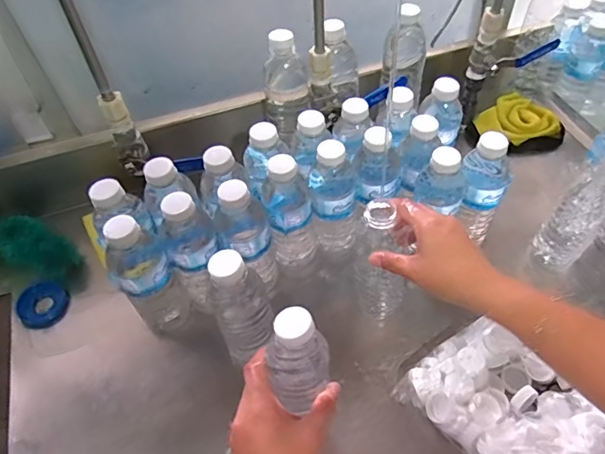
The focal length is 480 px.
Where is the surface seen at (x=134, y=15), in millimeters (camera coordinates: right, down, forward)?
(-233, -295, 687)

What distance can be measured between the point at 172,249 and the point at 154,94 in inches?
12.72

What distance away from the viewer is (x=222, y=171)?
0.54 metres

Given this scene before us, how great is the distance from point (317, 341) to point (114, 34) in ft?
1.75

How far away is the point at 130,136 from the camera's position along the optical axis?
1.886 ft

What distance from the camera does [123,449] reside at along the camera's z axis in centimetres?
51.6

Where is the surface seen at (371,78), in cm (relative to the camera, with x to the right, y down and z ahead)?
(11.0, -23.5, 75.1)

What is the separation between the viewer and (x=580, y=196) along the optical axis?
0.52 metres

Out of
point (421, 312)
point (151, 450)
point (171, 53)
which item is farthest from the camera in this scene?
point (171, 53)

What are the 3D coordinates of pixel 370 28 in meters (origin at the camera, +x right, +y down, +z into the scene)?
(0.109, -0.317, 0.757)

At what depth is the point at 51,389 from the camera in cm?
55.7

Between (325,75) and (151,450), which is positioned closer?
(151,450)

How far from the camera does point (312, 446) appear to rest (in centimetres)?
38.9

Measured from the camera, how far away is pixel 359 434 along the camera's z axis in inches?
20.12

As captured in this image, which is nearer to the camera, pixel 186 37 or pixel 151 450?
pixel 151 450

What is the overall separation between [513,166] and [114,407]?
65.2 centimetres

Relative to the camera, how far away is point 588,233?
0.54m

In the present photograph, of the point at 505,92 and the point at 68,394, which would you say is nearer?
the point at 68,394

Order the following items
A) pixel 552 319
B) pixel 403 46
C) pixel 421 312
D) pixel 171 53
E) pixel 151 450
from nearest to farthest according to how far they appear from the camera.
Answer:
pixel 552 319
pixel 151 450
pixel 421 312
pixel 403 46
pixel 171 53

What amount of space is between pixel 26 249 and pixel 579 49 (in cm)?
91.0

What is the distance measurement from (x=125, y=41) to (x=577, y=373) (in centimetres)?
69.2

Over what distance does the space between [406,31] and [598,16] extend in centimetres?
41.6

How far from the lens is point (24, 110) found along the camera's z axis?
68.6cm
